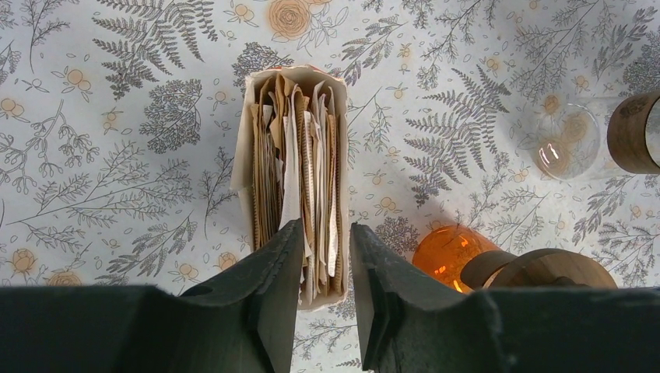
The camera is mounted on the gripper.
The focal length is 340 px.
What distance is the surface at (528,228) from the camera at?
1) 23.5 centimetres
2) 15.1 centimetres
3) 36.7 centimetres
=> 3
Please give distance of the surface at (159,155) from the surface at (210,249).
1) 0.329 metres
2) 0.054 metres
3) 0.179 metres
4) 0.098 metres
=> 4
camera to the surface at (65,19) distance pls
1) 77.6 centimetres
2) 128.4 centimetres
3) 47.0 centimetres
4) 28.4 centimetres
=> 4
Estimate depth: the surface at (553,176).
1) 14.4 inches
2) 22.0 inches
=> 1
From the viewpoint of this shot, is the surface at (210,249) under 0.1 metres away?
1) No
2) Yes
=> 1
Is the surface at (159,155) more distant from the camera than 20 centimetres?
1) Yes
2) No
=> 1
